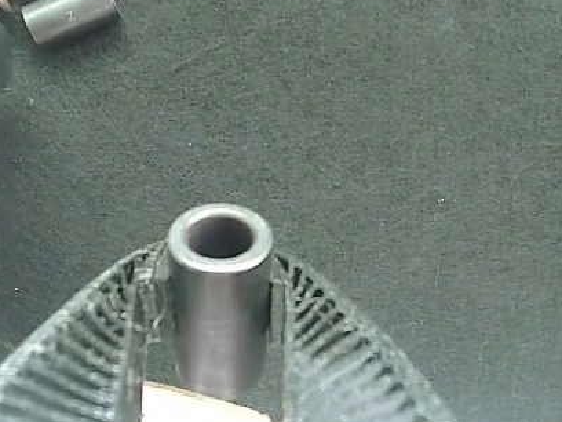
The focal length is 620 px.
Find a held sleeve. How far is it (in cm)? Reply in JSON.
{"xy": [218, 323], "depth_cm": 12.0}
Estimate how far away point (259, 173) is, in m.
0.26
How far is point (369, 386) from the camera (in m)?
0.09
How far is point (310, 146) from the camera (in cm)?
26.4
